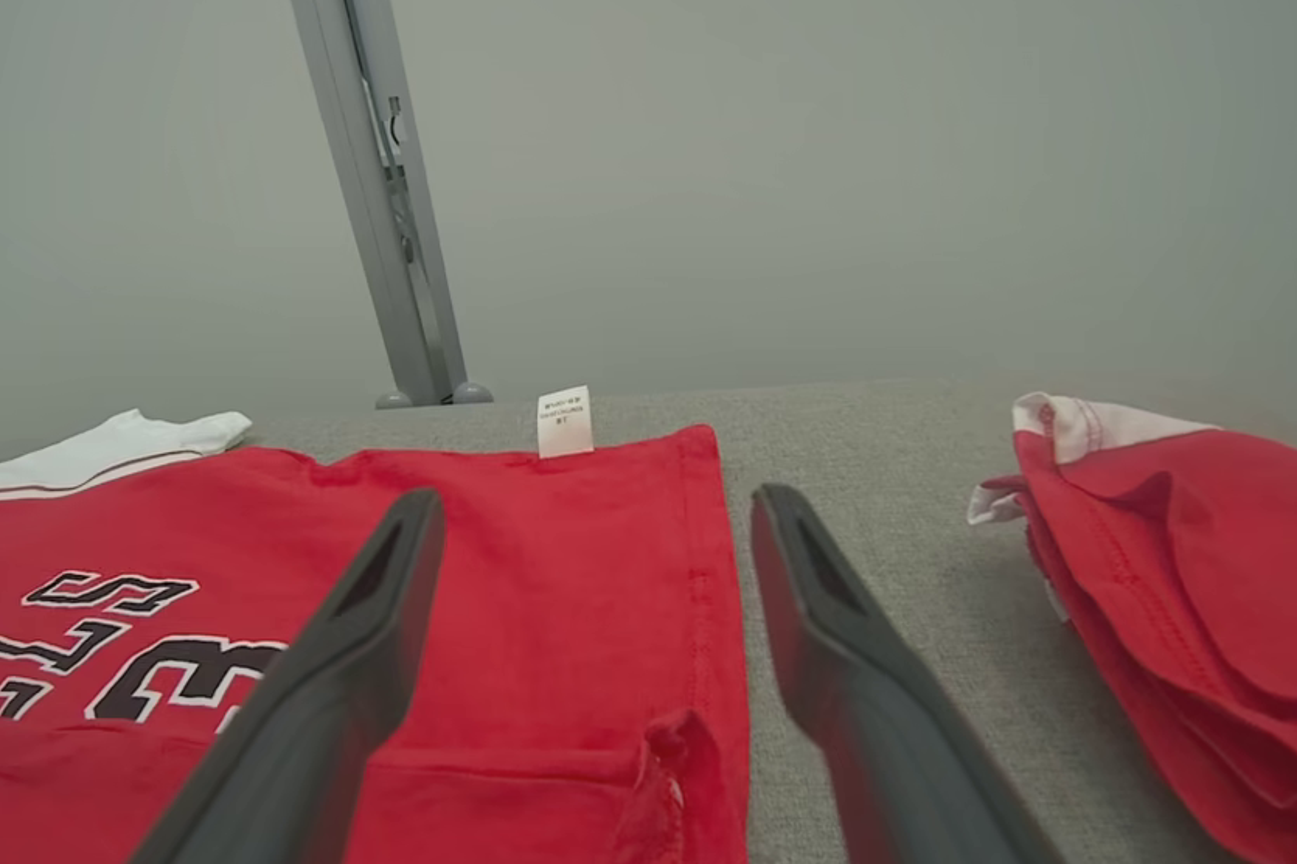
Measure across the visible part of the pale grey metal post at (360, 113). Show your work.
Real span ≈ 7.8 cm
Edge pixels: (323, 122), (411, 102)
Span in pixels = √((411 − 323)² + (122 − 102)²) = 90 px
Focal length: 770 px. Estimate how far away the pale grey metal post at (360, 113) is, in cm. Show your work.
Depth = focal length × real span ÷ span in pixels = 770 × 7.8 ÷ 90 = 66.7 cm
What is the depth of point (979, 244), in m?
0.643
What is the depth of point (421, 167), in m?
0.668
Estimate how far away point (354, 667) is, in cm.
7.8
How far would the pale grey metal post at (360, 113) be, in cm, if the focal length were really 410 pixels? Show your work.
Depth = focal length × real span ÷ span in pixels = 410 × 7.8 ÷ 90 = 35.5 cm
